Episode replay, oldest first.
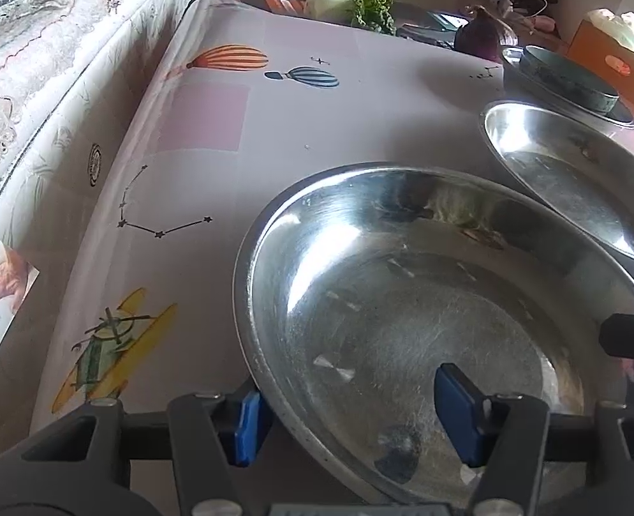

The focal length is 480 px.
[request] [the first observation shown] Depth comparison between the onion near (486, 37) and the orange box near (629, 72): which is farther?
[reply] the orange box
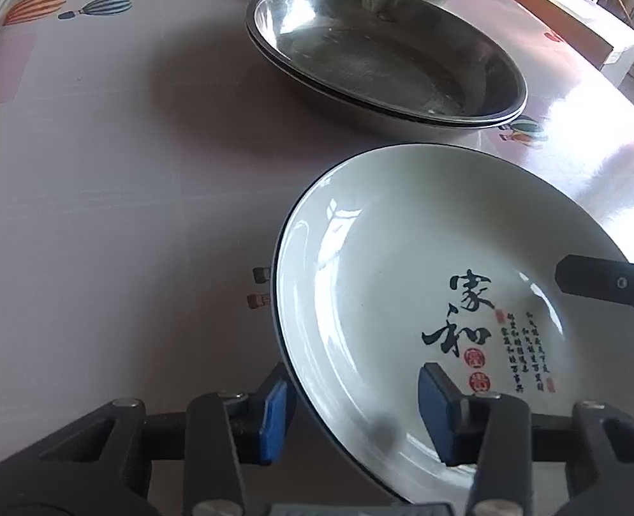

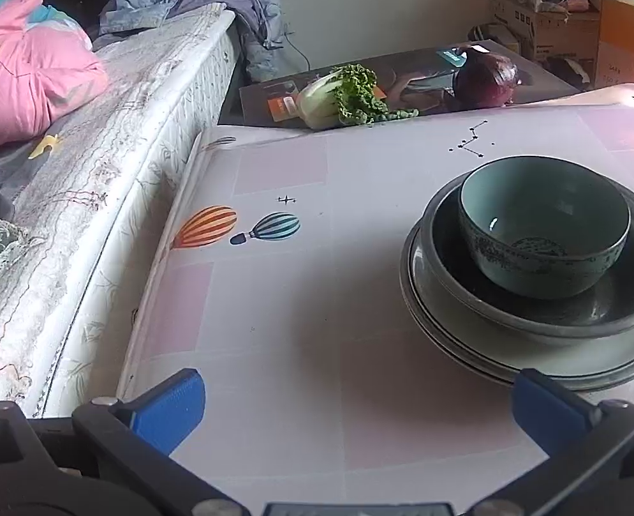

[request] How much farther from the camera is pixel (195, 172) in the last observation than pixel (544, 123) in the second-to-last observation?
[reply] 21.2 cm
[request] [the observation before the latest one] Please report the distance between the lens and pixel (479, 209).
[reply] about 21.5 cm
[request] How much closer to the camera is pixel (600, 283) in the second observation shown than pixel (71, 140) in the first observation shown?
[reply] 18.6 cm
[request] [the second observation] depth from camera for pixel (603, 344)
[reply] about 18.1 cm
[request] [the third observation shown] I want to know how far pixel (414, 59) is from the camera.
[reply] about 84.8 cm
